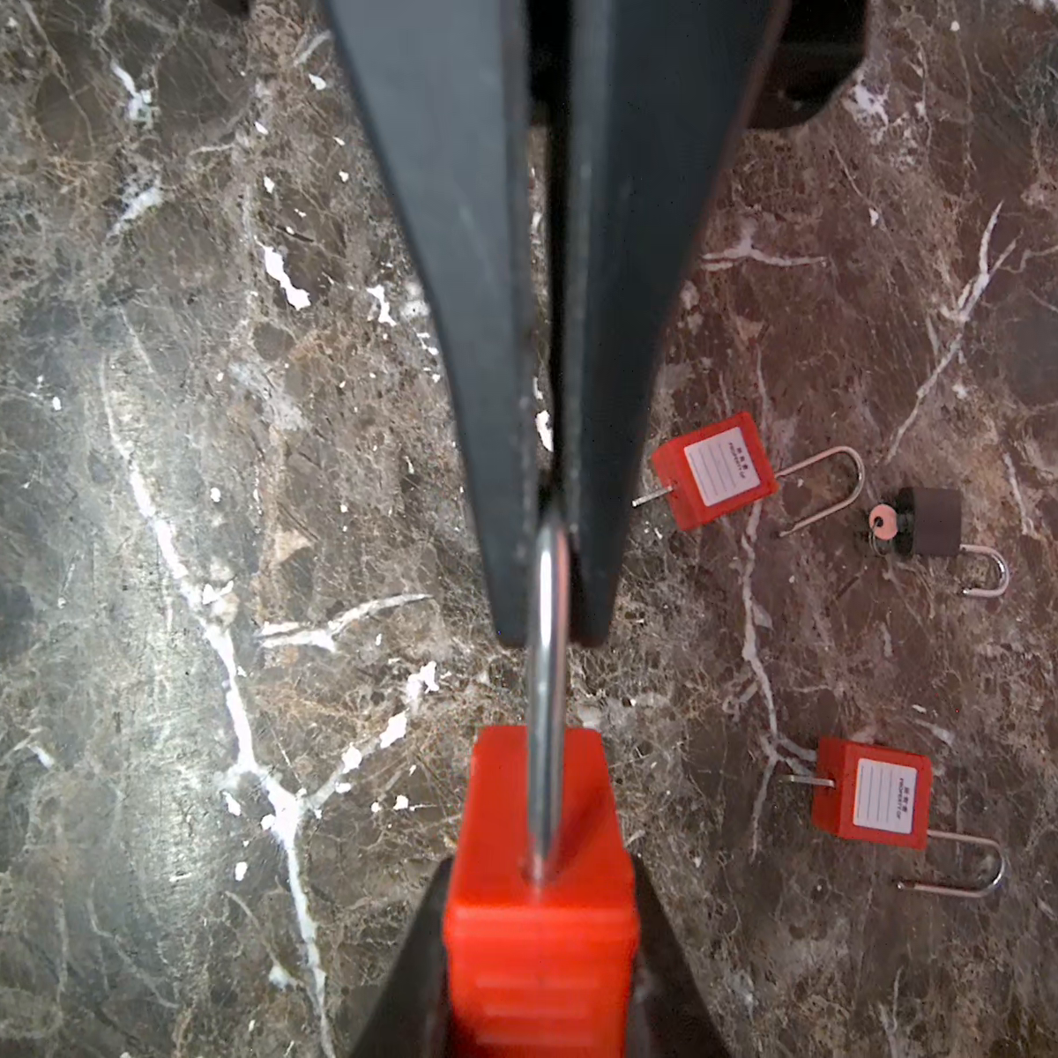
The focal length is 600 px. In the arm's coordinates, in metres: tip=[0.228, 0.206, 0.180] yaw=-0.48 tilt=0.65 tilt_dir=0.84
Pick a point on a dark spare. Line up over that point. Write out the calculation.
Dark spare: pixel (933, 532)
Where the gripper would land: (524, 884)
Error right in the image ≈ 0.238 m
Error up in the image ≈ 0.087 m
Image right, in the arm's axes = (cos(yaw), sin(yaw)) = (cos(-0.48), sin(-0.48)) = (0.887, -0.462)
Image up, in the arm's axes = (-sin(yaw), cos(yaw)) = (0.462, 0.887)
Move = error right × image right + error up × image up = 0.238 × (0.887, -0.462) + 0.087 × (0.462, 0.887) = (0.251, -0.033) m
Goal = tip + move = (0.228, 0.206) + (0.251, -0.033) = (0.479, 0.173) m
Distance to move = √(0.251² + (-0.033)²) = 0.253 m
Lined up already (within 0.02 m)? 0.253 ≥ 0.02, so no
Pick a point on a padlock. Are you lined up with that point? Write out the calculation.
Padlock: pixel (539, 816)
Where the gripper would land: (524, 884)
Error right in the image ≈ -0.004 m
Error up in the image ≈ 0.017 m
Image right, in the arm's axes = (cos(yaw), sin(yaw)) = (cos(-0.48), sin(-0.48)) = (0.887, -0.462)
Image up, in the arm's axes = (-sin(yaw), cos(yaw)) = (0.462, 0.887)
Move = error right × image right + error up × image up = -0.004 × (0.887, -0.462) + 0.017 × (0.462, 0.887) = (0.004, 0.017) m
Goal = tip + move = (0.228, 0.206) + (0.004, 0.017) = (0.232, 0.223) m
Distance to move = √(0.004² + 0.017²) = 0.017 m
Lined up (within 0.02 m)? 0.017 < 0.02, so yes
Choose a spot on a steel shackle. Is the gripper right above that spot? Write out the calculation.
Steel shackle: pixel (552, 642)
Where the gripper would land: (524, 884)
Error right in the image ≈ -0.003 m
Error up in the image ≈ 0.034 m
Image right, in the arm's axes = (cos(yaw), sin(yaw)) = (cos(-0.48), sin(-0.48)) = (0.887, -0.462)
Image up, in the arm's axes = (-sin(yaw), cos(yaw)) = (0.462, 0.887)
Move = error right × image right + error up × image up = -0.003 × (0.887, -0.462) + 0.034 × (0.462, 0.887) = (0.013, 0.032) m
Goal = tip + move = (0.228, 0.206) + (0.013, 0.032) = (0.241, 0.238) m
Distance to move = √(0.013² + 0.032²) = 0.035 m
Lined up (within 0.02 m)? 0.035 ≥ 0.02, so no
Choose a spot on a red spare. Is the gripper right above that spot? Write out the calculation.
Red spare: pixel (712, 473)
Where the gripper would land: (524, 884)
Error right in the image ≈ 0.115 m
Error up in the image ≈ 0.107 m
Image right, in the arm's axes = (cos(yaw), sin(yaw)) = (cos(-0.48), sin(-0.48)) = (0.887, -0.462)
Image up, in the arm's axes = (-sin(yaw), cos(yaw)) = (0.462, 0.887)
Move = error right × image right + error up × image up = 0.115 × (0.887, -0.462) + 0.107 × (0.462, 0.887) = (0.151, 0.042) m
Goal = tip + move = (0.228, 0.206) + (0.151, 0.042) = (0.379, 0.248) m
Distance to move = √(0.151² + 0.042²) = 0.157 m
Lined up (within 0.02 m)? 0.157 ≥ 0.02, so no
